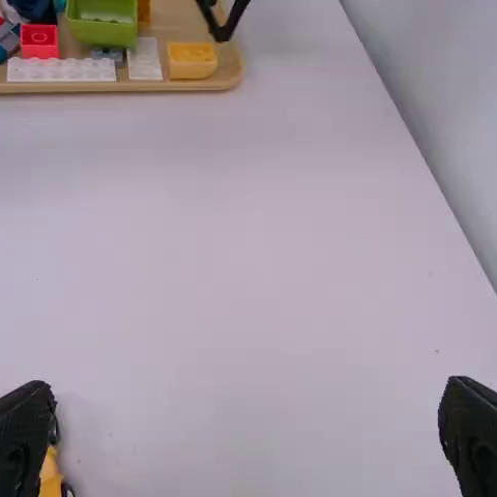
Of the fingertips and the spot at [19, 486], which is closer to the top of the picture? The fingertips are nearer the top of the picture than the spot at [19, 486].
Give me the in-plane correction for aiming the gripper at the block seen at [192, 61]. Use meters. 0.059 m to the left and 0.069 m up to line up with the block seen at [192, 61].
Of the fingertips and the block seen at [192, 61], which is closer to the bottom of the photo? The fingertips are nearer the bottom of the photo than the block seen at [192, 61].
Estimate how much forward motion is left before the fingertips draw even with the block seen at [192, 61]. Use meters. 0.384 m or so.
